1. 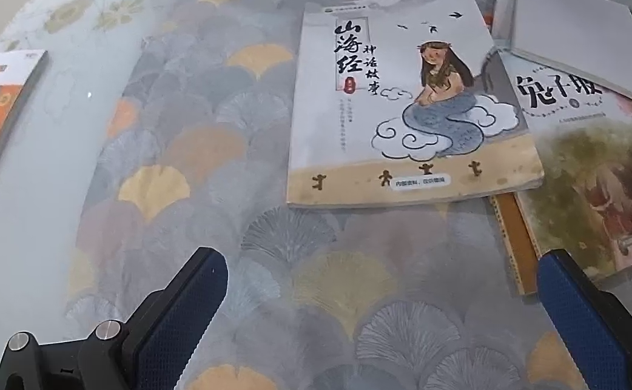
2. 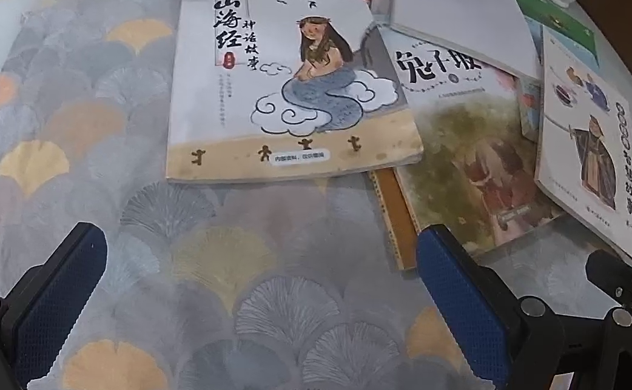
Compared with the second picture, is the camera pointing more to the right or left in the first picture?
left
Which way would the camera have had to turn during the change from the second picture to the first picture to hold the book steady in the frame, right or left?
right
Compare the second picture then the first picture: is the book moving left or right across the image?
right
